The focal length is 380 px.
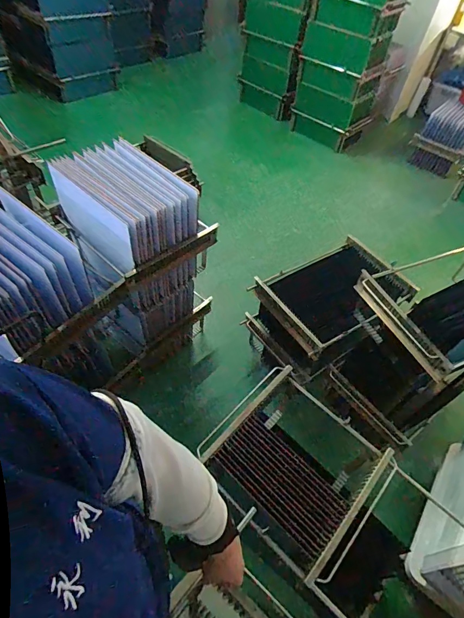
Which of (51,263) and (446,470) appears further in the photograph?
(446,470)

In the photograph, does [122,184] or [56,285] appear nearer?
[56,285]

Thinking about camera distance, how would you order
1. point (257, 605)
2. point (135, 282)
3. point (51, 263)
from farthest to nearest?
point (135, 282) → point (51, 263) → point (257, 605)

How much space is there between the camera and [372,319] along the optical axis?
149.3 centimetres

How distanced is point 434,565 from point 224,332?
3.845 ft

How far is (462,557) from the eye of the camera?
1.030 meters

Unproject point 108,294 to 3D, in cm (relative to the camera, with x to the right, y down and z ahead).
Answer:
(-40.7, -4.7, 124.0)

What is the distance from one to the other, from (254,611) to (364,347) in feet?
3.612

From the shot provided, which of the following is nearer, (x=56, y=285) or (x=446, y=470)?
(x=56, y=285)

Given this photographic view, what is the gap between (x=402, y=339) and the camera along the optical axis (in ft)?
4.132

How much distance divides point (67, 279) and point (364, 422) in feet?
4.189

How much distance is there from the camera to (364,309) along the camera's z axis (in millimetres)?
1489

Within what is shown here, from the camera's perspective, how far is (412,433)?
1475mm

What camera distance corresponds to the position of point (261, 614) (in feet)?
2.087

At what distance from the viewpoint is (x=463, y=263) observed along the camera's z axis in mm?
1578

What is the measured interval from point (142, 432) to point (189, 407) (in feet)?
4.864

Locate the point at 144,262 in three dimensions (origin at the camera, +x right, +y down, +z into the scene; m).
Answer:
(-0.299, -0.159, 1.294)

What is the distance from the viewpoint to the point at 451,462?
4.899 ft

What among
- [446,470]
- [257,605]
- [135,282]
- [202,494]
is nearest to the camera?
[202,494]

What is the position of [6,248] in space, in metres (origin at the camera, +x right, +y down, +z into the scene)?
(-0.681, -0.183, 1.140)

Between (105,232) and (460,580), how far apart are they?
5.250 feet

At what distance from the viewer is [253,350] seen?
1.819 meters

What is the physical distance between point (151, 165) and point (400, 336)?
3.420 feet
